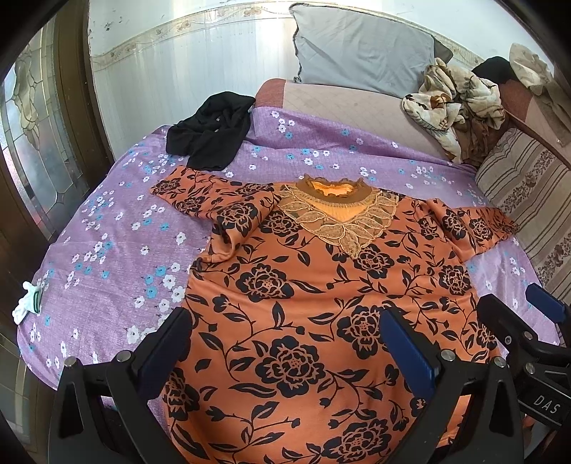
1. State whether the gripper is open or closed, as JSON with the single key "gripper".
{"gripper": "open"}
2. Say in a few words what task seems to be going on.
Folding or arranging a garment
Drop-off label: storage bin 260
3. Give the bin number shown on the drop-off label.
Bin 260
4. Which one's nearer, the surface at <266, 228> or the black garment seen at <211, 134>?
the surface at <266, 228>
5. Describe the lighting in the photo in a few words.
Bright and fairly even
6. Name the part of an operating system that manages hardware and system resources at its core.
The kernel
7. camera distance: the surface at <212, 196> less than the surface at <163, 153>? Answer yes or no.
yes
